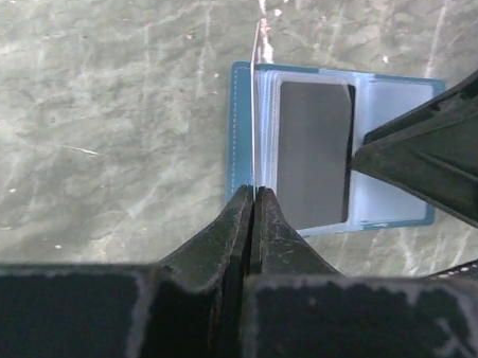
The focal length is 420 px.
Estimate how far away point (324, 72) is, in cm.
25.2
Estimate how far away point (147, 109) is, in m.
0.220
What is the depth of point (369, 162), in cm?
23.8
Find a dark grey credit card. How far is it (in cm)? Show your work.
Pixel: (316, 110)
Opposite edges: (309, 226), (318, 83)
Span in pixels = √((318 - 309)² + (226 - 83)²) = 143 px
Physical span ≈ 8.7 cm
Depth = focal length × physical span / span in pixels = 420 × 8.7 / 143 = 25.6 cm
